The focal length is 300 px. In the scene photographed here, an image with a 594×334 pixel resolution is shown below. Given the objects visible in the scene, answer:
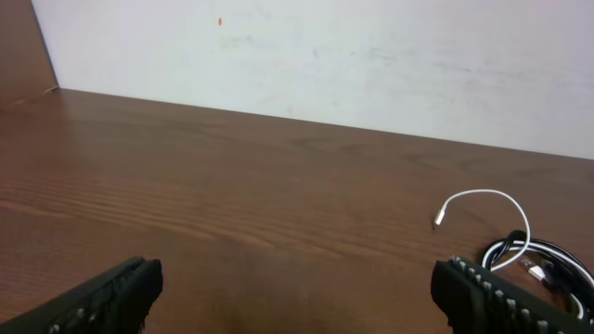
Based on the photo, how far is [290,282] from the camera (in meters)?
0.285

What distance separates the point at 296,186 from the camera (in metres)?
0.416

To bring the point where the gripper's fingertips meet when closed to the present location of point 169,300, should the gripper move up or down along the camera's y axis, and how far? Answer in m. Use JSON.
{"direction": "down", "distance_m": 0.080}

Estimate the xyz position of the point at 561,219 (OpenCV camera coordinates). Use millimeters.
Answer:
(366, 72, 416)

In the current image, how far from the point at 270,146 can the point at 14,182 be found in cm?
33.5

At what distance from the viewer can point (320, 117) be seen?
601mm

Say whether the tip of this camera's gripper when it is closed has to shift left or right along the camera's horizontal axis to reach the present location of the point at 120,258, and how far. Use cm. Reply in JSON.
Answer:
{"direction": "left", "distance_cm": 17.1}

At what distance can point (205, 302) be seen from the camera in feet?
0.847

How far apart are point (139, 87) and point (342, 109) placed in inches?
16.13

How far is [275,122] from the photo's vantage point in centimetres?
58.5

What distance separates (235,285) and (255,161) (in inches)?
8.56

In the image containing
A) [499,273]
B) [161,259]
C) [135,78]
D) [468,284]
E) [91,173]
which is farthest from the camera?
[135,78]

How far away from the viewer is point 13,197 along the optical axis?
0.341 meters

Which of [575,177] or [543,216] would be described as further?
[575,177]

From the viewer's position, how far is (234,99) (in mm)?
599

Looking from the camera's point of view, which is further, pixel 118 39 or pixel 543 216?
pixel 118 39

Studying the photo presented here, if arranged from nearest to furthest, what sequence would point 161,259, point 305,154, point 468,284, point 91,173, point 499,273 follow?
point 468,284
point 161,259
point 499,273
point 91,173
point 305,154

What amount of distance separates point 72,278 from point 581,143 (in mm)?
829

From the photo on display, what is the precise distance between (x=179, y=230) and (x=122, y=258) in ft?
0.194

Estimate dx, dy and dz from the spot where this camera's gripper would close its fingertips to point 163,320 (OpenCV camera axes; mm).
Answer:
(-108, 90, 146)

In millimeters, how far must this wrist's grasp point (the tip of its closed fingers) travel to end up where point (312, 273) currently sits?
213

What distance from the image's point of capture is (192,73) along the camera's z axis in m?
0.581

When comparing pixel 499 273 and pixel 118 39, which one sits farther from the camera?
pixel 118 39

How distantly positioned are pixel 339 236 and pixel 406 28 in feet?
1.243

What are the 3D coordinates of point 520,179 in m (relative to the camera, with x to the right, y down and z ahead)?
(0.369, 0.020, 0.498)

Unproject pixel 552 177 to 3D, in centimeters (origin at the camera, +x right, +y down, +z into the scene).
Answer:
(43.9, 1.7, 51.7)

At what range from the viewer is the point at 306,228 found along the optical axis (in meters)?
0.349
